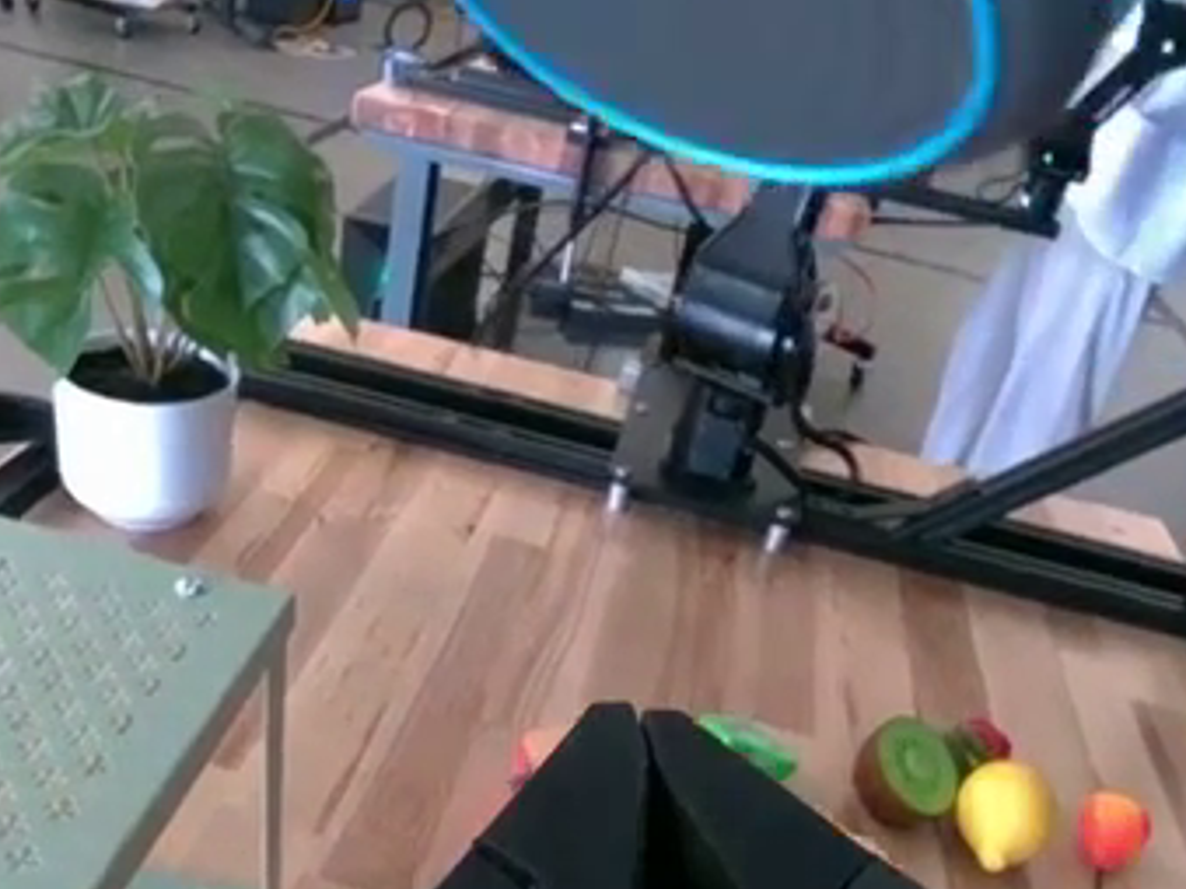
How wide is the fruit near (1002,810), so I know how far to open the claw?
a. 8.5 cm
b. 4.3 cm
b
Not the pixel distance, the real one: how far is the potted plant near (162,218) from the fruit near (1002,810)?
a. 22.8 cm
b. 45.9 cm
b
camera to the potted plant distance pls
a. 49.5 cm
b. 25.3 cm
a
How far does the camera sit from the fruit near (1002,810)?
a. 51.2 cm
b. 33.8 cm
a
